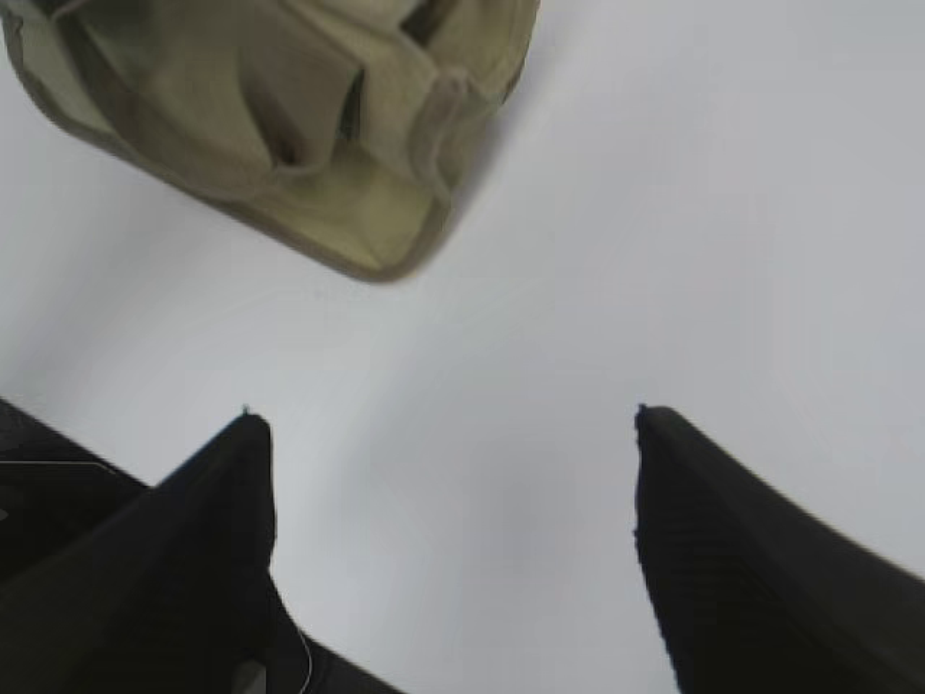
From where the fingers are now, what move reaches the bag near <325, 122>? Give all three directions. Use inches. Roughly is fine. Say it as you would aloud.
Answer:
left two inches, up one inch, forward eight inches
